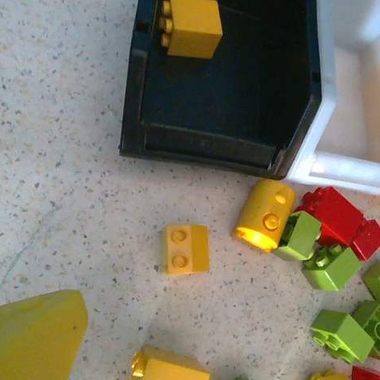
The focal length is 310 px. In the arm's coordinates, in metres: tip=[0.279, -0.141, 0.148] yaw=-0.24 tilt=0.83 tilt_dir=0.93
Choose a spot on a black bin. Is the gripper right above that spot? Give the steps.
Black bin: at (151, 120)
Spot straight below the gripper: (161, 292)
Offset right in the picture ~ -0.022 m
Offset up in the picture ~ 0.103 m
Picture right, in the arm's axes = (cos(yaw), sin(yaw)) = (cos(-0.24), sin(-0.24)) = (0.971, -0.238)
Picture up, in the arm's axes = (-sin(yaw), cos(yaw)) = (0.238, 0.971)
Move = offset right * picture right + offset up * picture up = -0.022 * (0.971, -0.238) + 0.103 * (0.238, 0.971) = (0.003, 0.105) m
Goal = tip + move = (0.279, -0.141) + (0.003, 0.105) = (0.282, -0.036) m
Length of the move = sqrt(0.003**2 + 0.105**2) = 0.105 m
Lined up (within 0.02 m)? 0.105 >= 0.02, so no
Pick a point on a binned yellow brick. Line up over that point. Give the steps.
Binned yellow brick: at (191, 26)
Spot straight below the gripper: (161, 292)
Offset right in the picture ~ 0.002 m
Offset up in the picture ~ 0.191 m
Picture right, in the arm's axes = (cos(yaw), sin(yaw)) = (cos(-0.24), sin(-0.24)) = (0.971, -0.238)
Picture up, in the arm's axes = (-sin(yaw), cos(yaw)) = (0.238, 0.971)
Move = offset right * picture right + offset up * picture up = 0.002 * (0.971, -0.238) + 0.191 * (0.238, 0.971) = (0.047, 0.185) m
Goal = tip + move = (0.279, -0.141) + (0.047, 0.185) = (0.326, 0.044) m
Length of the move = sqrt(0.047**2 + 0.185**2) = 0.191 m
Lined up to begin with (within 0.02 m)? 0.191 >= 0.02, so no
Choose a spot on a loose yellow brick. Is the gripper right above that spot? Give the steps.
Loose yellow brick: at (185, 249)
Spot straight below the gripper: (161, 292)
Offset right in the picture ~ 0.009 m
Offset up in the picture ~ 0.027 m
Picture right, in the arm's axes = (cos(yaw), sin(yaw)) = (cos(-0.24), sin(-0.24)) = (0.971, -0.238)
Picture up, in the arm's axes = (-sin(yaw), cos(yaw)) = (0.238, 0.971)
Move = offset right * picture right + offset up * picture up = 0.009 * (0.971, -0.238) + 0.027 * (0.238, 0.971) = (0.015, 0.024) m
Goal = tip + move = (0.279, -0.141) + (0.015, 0.024) = (0.294, -0.117) m
Length of the move = sqrt(0.015**2 + 0.024**2) = 0.028 m
Lined up (within 0.02 m)? 0.028 >= 0.02, so no
